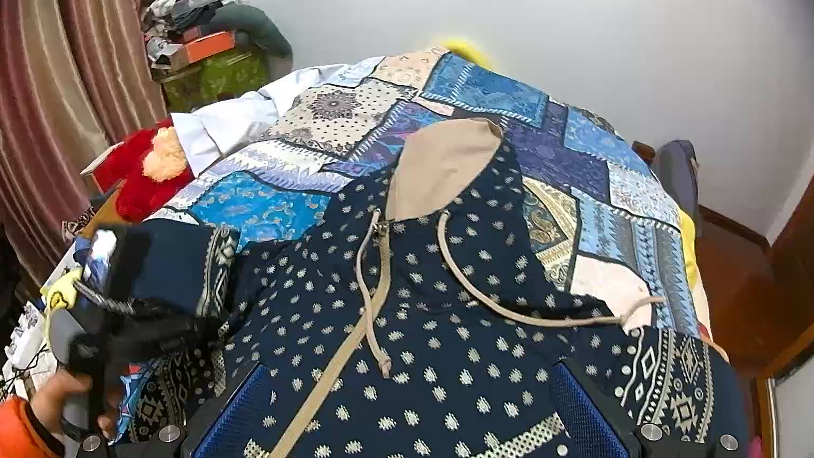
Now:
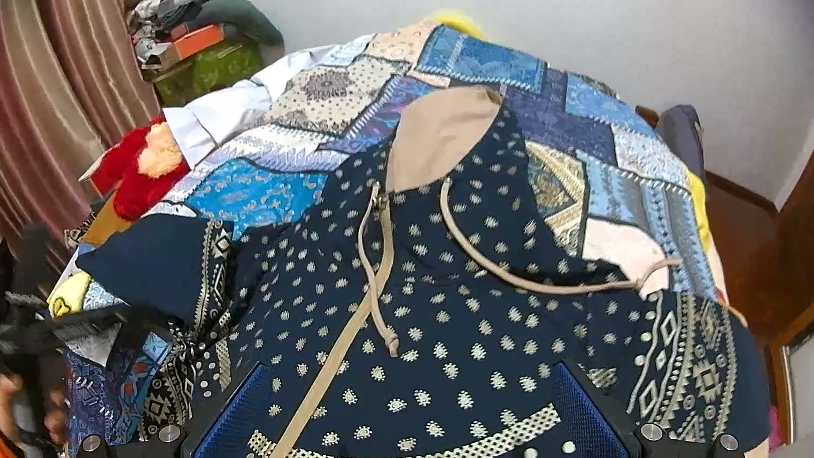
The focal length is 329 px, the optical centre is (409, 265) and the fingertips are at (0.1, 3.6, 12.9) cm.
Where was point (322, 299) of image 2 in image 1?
[319, 318]
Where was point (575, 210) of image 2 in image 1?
[566, 246]
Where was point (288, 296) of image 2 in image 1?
[285, 313]
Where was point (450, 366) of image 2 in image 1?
[439, 390]
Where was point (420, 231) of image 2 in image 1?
[417, 260]
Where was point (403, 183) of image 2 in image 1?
[403, 212]
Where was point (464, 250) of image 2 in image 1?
[458, 281]
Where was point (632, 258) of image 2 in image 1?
[618, 295]
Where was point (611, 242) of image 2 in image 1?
[599, 279]
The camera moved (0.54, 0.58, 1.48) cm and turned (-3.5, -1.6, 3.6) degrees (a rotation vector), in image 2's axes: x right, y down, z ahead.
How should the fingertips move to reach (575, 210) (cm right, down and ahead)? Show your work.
In image 1: (566, 246)
Lens distortion: too large to triangulate
Depth by eye ≈ 30.5 cm
Right of the camera ≈ 17.1 cm
Down from the camera ≈ -5.7 cm
Offset = (right, down, depth) − fingertips = (17.1, -5.7, 30.5) − (0.1, 3.6, 12.9) = (17.0, -9.3, 17.6) cm
Between the fingers? no
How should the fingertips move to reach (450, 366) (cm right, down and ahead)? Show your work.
In image 1: (439, 390)
Lens distortion: small
Corrected for the turn = (439, 390) rotated by (3.5, 1.6, -3.6) degrees = (455, 366)
Disparity in x = 455 − 450 = 5 px, too small to triangulate
Depth by eye ≈ 22.9 cm
Right of the camera ≈ 3.0 cm
Down from the camera ≈ 7.3 cm
Offset = (right, down, depth) − fingertips = (3.0, 7.3, 22.9) − (0.1, 3.6, 12.9) = (2.9, 3.7, 10.0) cm
Between the fingers? no
